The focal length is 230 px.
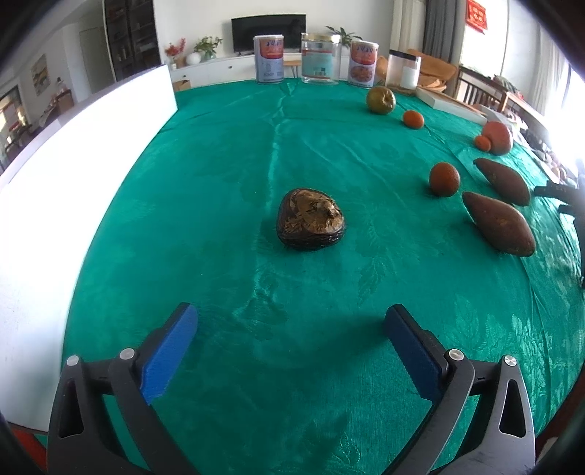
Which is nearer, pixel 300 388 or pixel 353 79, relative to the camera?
pixel 300 388

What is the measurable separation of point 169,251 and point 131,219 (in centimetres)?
6.3

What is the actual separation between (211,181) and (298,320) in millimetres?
138

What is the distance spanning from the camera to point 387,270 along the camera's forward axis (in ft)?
0.42

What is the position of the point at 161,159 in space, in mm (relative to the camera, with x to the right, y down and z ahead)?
(-147, -95, 215)

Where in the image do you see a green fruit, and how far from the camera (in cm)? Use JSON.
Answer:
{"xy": [381, 99], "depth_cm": 27.1}

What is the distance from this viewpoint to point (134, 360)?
0.194 ft

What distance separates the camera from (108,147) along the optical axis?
0.512 feet

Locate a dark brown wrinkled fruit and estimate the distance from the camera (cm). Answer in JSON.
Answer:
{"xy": [311, 224], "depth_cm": 12.4}

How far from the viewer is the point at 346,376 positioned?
9.3cm

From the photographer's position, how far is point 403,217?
0.510ft

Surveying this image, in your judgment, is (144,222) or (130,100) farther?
(130,100)

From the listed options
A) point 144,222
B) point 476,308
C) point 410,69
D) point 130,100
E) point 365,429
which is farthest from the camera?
point 410,69

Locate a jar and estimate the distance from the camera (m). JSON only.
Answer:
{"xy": [320, 59], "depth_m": 0.357}

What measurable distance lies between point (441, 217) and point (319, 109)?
0.775 ft

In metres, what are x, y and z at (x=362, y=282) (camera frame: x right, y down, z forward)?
(0.042, 0.023, 0.124)

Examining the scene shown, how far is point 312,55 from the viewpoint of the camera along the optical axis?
0.35 meters

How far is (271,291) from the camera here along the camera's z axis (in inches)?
4.79

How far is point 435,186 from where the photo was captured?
0.17m

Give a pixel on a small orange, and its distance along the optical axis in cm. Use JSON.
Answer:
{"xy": [413, 119], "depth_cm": 26.0}

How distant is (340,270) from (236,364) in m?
0.08

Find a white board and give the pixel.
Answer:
(73, 154)
